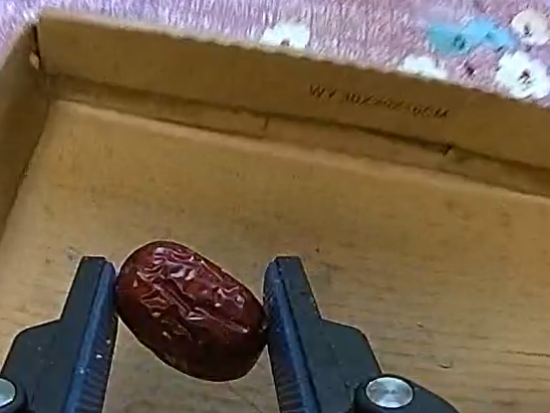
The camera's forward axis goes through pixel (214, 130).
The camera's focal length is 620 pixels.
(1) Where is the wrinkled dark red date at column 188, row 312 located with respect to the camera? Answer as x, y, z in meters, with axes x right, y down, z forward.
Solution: 0.000, 0.035, 0.108
